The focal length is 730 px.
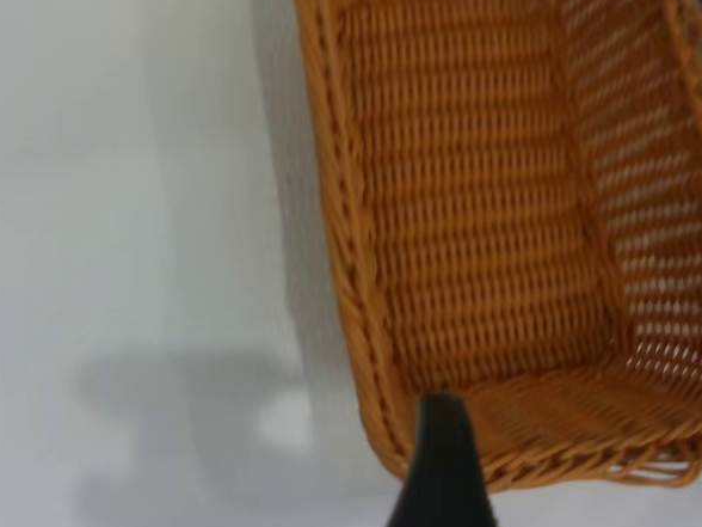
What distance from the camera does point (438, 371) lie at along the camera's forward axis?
381mm

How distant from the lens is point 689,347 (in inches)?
14.18

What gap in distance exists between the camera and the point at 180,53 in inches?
15.57

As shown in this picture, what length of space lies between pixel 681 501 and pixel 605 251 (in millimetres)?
143

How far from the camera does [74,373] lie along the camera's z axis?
13.91 inches

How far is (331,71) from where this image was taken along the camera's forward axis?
318 millimetres

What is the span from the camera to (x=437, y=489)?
0.093 metres

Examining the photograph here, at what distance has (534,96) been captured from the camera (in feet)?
1.383

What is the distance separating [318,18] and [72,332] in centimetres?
18.9

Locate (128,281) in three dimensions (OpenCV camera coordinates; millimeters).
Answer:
(-111, 9, 367)

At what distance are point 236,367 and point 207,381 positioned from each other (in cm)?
1.6

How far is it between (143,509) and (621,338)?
0.853 feet

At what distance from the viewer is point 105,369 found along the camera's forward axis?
0.356 m

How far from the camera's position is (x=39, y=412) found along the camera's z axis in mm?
347

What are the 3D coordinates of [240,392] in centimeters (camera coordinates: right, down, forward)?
(-5.6, 6.5, 36.7)

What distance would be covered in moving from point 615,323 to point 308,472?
0.182m

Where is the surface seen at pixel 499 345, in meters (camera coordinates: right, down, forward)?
(0.079, 0.044, 0.386)

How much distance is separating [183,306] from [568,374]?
20.5cm
